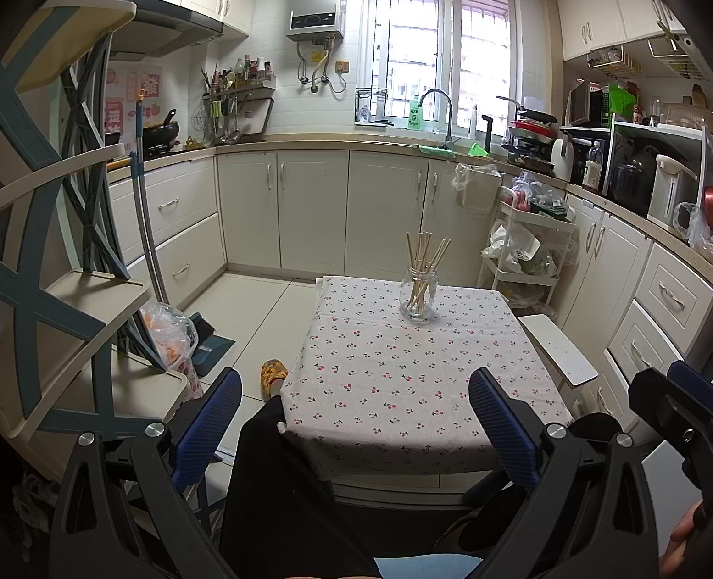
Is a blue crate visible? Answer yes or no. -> No
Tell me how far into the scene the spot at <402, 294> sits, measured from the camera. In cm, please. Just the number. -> 70
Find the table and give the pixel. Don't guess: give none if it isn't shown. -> <402, 383>
